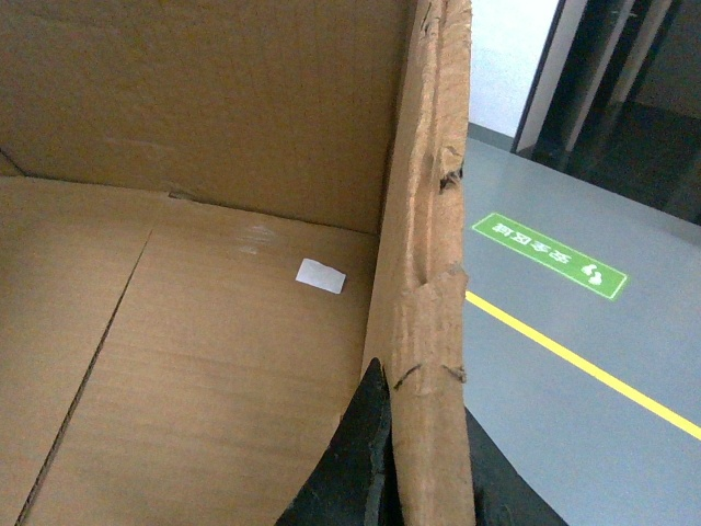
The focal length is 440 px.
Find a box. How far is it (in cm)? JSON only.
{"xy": [222, 143], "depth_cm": 25.2}
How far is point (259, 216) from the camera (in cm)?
30.4
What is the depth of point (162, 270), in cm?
28.1
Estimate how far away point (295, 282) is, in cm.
28.3
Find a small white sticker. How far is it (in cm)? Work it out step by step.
Location: (314, 274)
Endpoints: (299, 268), (342, 283)
Size in the image = sqrt((342 - 299)^2 + (283 - 268)^2) = 46 px
True size ≈ 3.0 cm
Distance from the camera = focal length * true size / size in the image = 440 * 3.0 / 46 = 28.7 cm
